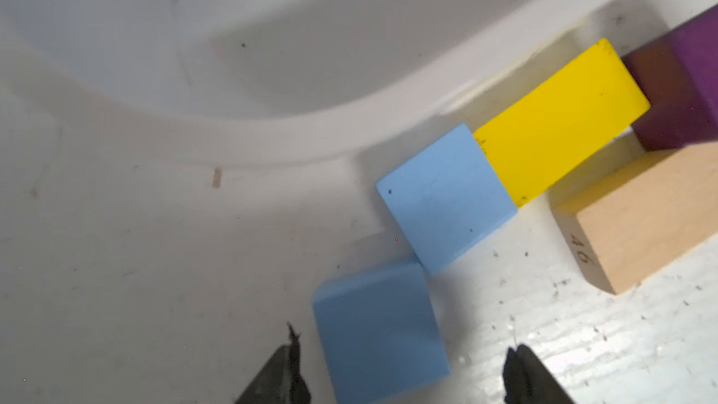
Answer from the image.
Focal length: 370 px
**If something is placed just left of the yellow block @ [584, 106] in the picture, is it on the side of the yellow block @ [584, 106] that faces the blue cube @ [375, 319]?
A. yes
B. no**
A

**Between the claim that the blue cube @ [375, 319] is further left than the yellow block @ [584, 106] and the claim that the yellow block @ [584, 106] is further left than the blue cube @ [375, 319], which is mistaken, the second claim or the first claim?
A. the first claim
B. the second claim**
B

